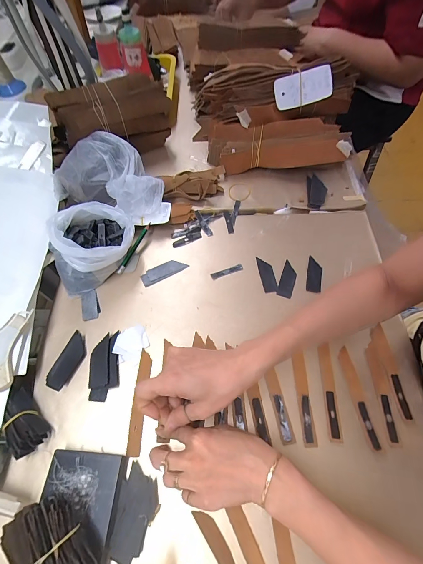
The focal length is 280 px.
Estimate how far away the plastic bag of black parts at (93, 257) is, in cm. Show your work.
Endpoints: (86, 202), (86, 292)
Physical size ≈ 14.2 cm
Size in pixels = 292 − 202 = 90 px
Depth = focal length × physical size ÷ size in pixels = 280 × 14.2 ÷ 90 = 44.2 cm
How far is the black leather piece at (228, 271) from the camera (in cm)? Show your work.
Endpoints: (210, 277), (242, 266)
Physical size ≈ 5.5 cm
Size in pixels = √((242 − 210)² + (277 − 266)²) = 34 px
Depth = focal length × physical size ÷ size in pixels = 280 × 5.5 ÷ 34 = 45.3 cm
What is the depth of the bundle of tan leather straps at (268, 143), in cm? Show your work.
Endpoints: (208, 144), (344, 137)
Physical size ≈ 26.9 cm
Size in pixels = √((344 − 208)² + (144 − 137)²) = 136 px
Depth = focal length × physical size ÷ size in pixels = 280 × 26.9 ÷ 136 = 55.4 cm
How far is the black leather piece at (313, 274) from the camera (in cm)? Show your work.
Endpoints: (313, 257), (310, 292)
Physical size ≈ 5.7 cm
Size in pixels = √((313 − 310)² + (292 − 257)²) = 35 px
Depth = focal length × physical size ÷ size in pixels = 280 × 5.7 ÷ 35 = 45.6 cm
